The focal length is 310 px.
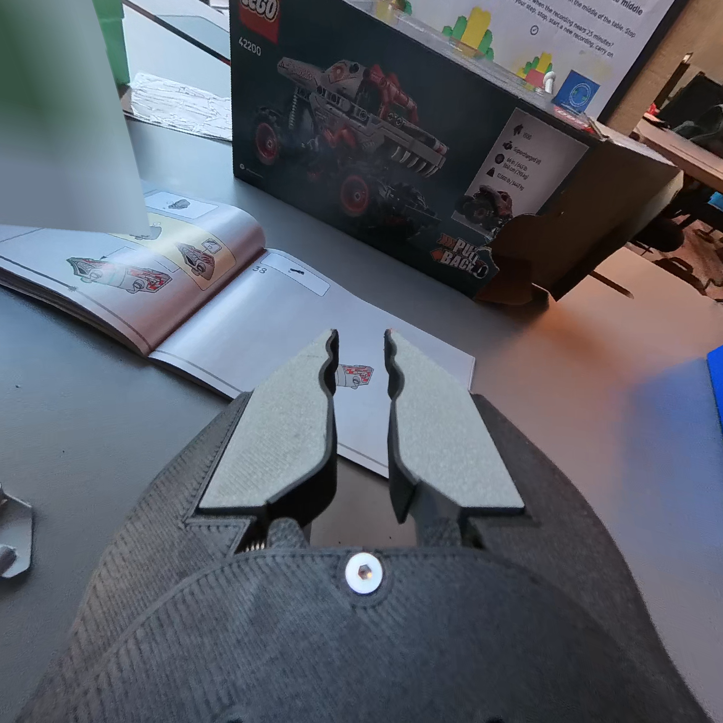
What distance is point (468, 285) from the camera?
293 mm

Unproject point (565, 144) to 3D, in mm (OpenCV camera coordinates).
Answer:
(133, -141, 199)

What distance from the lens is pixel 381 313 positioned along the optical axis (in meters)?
0.251

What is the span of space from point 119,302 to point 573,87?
41.7 centimetres

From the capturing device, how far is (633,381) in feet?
1.012

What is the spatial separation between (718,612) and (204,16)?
93.2 centimetres

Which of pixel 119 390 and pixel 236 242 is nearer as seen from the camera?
pixel 119 390

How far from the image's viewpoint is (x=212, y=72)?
401 mm

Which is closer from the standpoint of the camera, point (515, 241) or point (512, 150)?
point (512, 150)

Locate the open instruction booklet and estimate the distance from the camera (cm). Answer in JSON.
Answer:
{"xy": [242, 312], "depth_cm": 20.3}

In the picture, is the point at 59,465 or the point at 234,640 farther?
the point at 59,465

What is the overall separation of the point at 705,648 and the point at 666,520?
0.236ft

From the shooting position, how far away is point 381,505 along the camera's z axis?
0.553 feet

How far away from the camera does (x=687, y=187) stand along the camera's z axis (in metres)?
1.513

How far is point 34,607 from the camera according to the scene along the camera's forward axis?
4.43 inches

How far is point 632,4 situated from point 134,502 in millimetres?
511

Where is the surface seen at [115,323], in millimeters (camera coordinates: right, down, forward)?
(-127, -20, 160)

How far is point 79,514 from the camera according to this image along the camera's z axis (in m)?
0.130
